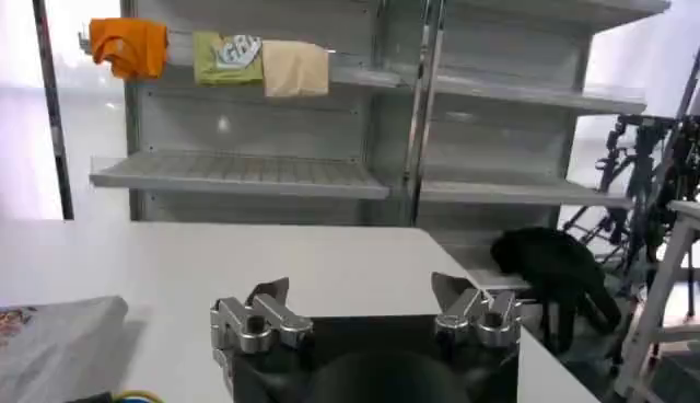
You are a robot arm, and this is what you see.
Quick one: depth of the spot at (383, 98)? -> The estimated depth of the spot at (383, 98) from the camera is 1.4 meters.
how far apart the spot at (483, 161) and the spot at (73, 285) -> In the real scene, the spot at (483, 161) and the spot at (73, 285) are separated by 1.6 meters, point to point.
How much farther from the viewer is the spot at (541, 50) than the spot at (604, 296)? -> Relative to the spot at (604, 296), the spot at (541, 50) is further back by 0.3 meters.
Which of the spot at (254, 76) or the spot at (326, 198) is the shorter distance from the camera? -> From the camera's viewpoint, the closer of the spot at (254, 76) and the spot at (326, 198) is the spot at (254, 76).
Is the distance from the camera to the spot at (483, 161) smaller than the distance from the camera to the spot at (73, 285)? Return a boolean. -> false
